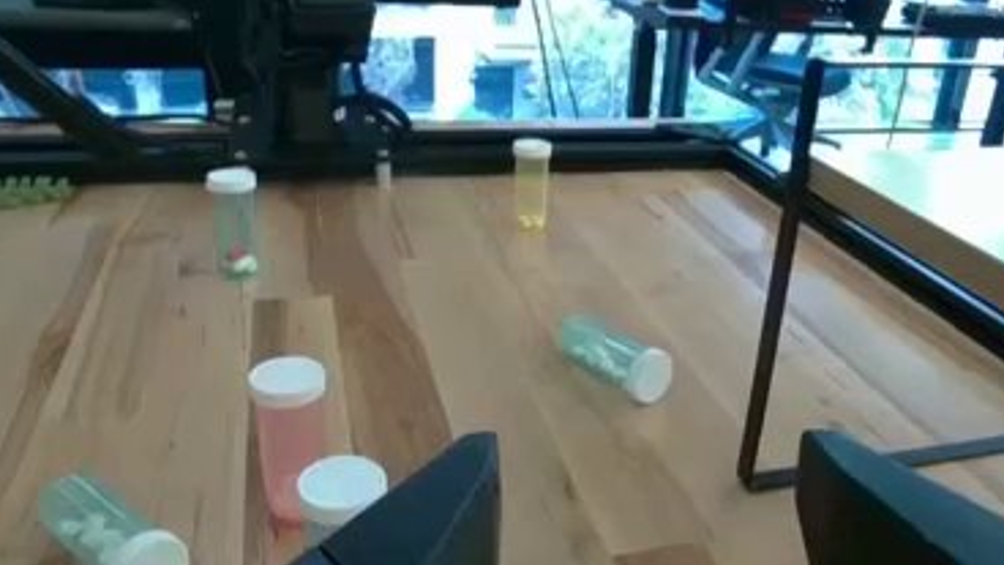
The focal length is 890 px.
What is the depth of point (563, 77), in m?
3.393
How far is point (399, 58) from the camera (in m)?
3.275
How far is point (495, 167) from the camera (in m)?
0.754
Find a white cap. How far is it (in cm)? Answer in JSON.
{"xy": [285, 380], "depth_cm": 31.3}
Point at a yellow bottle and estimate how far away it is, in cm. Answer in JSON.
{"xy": [527, 148], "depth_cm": 62.8}
